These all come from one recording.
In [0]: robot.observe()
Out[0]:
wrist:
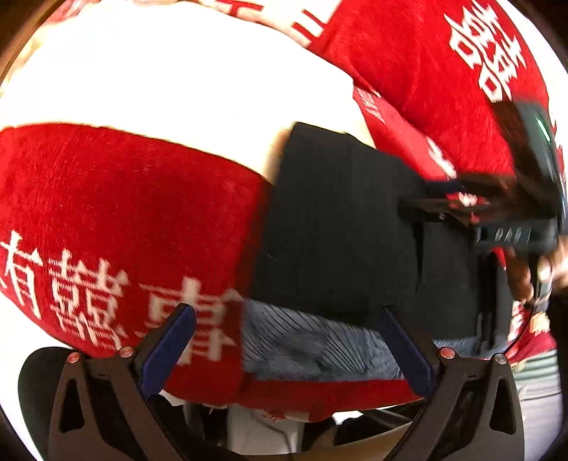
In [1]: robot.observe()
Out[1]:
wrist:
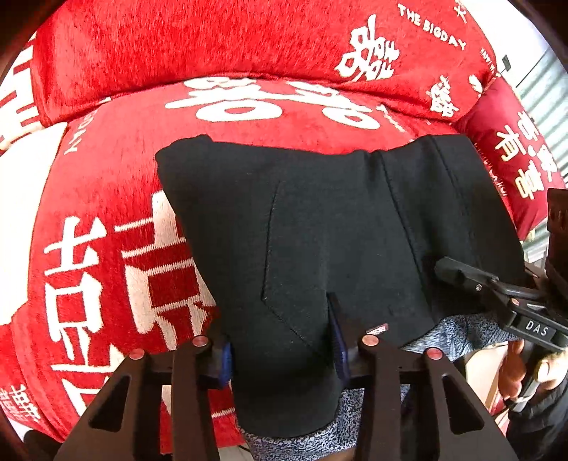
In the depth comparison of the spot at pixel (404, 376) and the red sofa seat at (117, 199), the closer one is the spot at pixel (404, 376).
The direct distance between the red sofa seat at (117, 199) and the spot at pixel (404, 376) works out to 239 millimetres.
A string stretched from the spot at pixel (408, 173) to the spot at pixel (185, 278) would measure 202 millimetres.
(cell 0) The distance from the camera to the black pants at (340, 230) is 126 millimetres.
